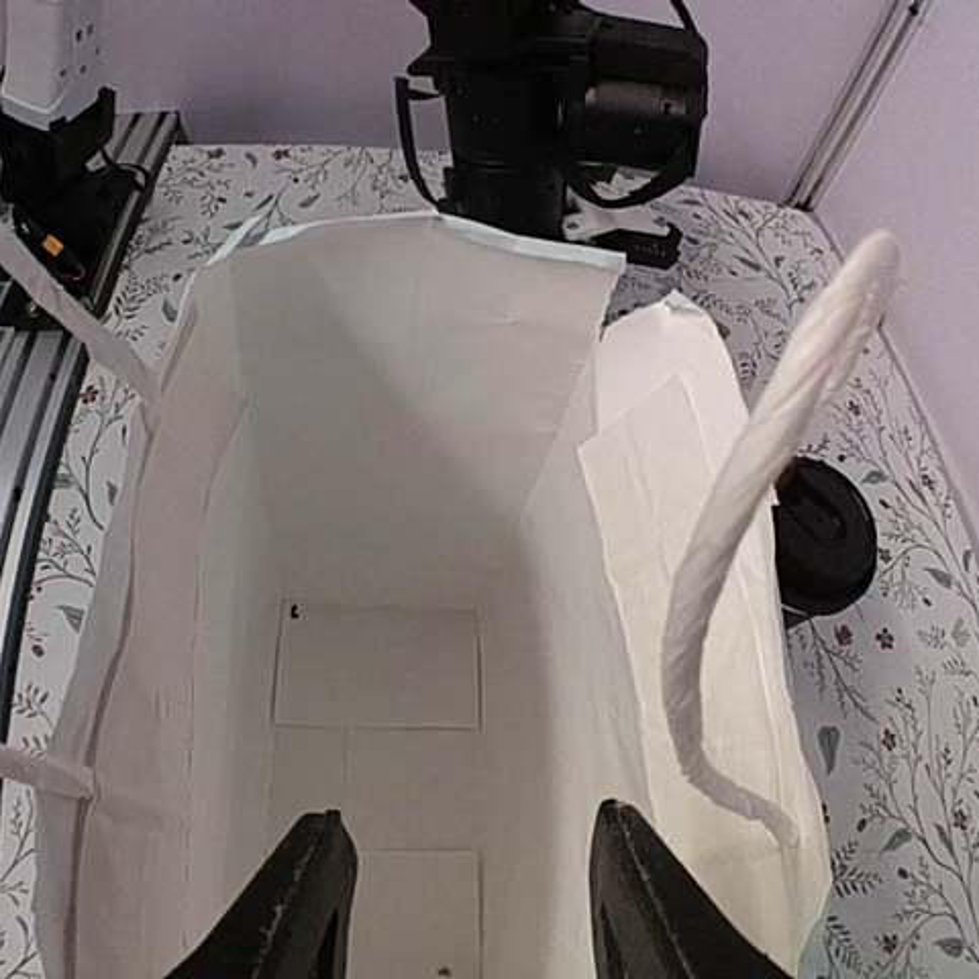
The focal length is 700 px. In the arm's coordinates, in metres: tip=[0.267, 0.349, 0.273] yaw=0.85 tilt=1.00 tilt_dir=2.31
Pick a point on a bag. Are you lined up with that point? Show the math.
Bag: pixel (402, 531)
Going straight down, the gripper lands at: (383, 862)
Offset right in the picture ≈ 0.001 m
Offset up in the picture ≈ 0.141 m
Picture right, in the arm's axes = (cos(yaw), sin(yaw)) = (cos(0.85), sin(0.85)) = (0.660, 0.751)
Picture up, in the arm's axes = (-sin(yaw), cos(yaw)) = (-0.751, 0.660)
Move = offset right × picture right + offset up × picture up = 0.001 × (0.660, 0.751) + 0.141 × (-0.751, 0.660) = (-0.105, 0.094) m
Target = tip + move = (0.267, 0.349) + (-0.105, 0.094) = (0.162, 0.443) m
Length of the move = √((-0.105)² + 0.094²) = 0.141 m
Lined up (within 0.02 m)? 0.141 ≥ 0.02, so no
